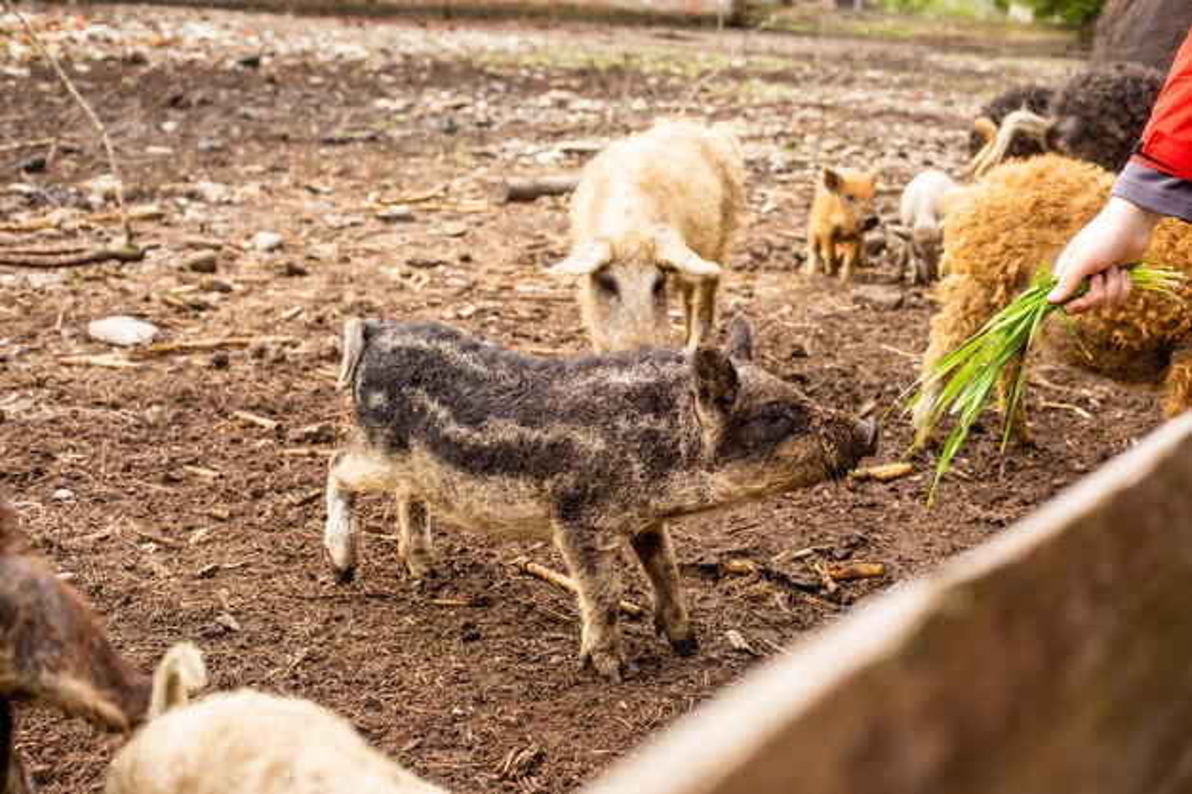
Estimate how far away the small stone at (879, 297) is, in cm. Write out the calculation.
Opposite edges: (851, 293), (907, 297)
True size ≈ 37.5 cm
Size in pixels = √((907 - 851)² + (297 - 293)²) = 56 px
Focal length ≈ 1310 px
Distance from the camera = focal length · true size / size in pixels = 1310 · 37.5 / 56 = 877.2 cm
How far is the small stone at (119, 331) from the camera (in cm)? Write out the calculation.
Opposite edges: (87, 329), (159, 333)
True size ≈ 39.6 cm
Size in pixels = √((159 - 87)² + (333 - 329)²) = 72 px
Distance from the camera = focal length · true size / size in pixels = 1310 · 39.6 / 72 = 720.5 cm
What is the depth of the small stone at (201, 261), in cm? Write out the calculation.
Opposite edges: (184, 262), (219, 262)
True size ≈ 22.3 cm
Size in pixels = 219 - 184 = 35 px
Distance from the camera = focal length · true size / size in pixels = 1310 · 22.3 / 35 = 834.7 cm
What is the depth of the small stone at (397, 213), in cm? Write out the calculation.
Opposite edges: (374, 215), (414, 213)
True size ≈ 29.8 cm
Size in pixels = √((414 - 374)² + (215 - 213)²) = 40 px
Distance from the camera = focal length · true size / size in pixels = 1310 · 29.8 / 40 = 976.0 cm
